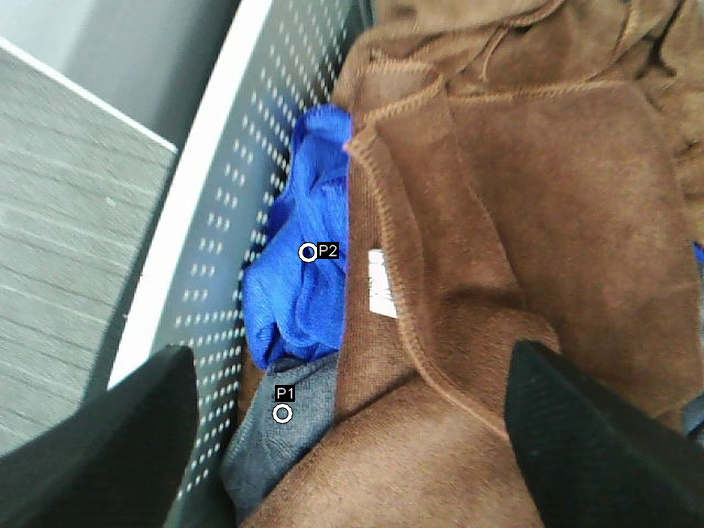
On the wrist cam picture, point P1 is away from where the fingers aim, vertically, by 9.4 centimeters down.
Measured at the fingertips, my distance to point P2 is 15.8 centimeters.
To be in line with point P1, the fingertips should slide 3.0 centimeters left.
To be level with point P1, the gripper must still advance 10.9 centimeters.
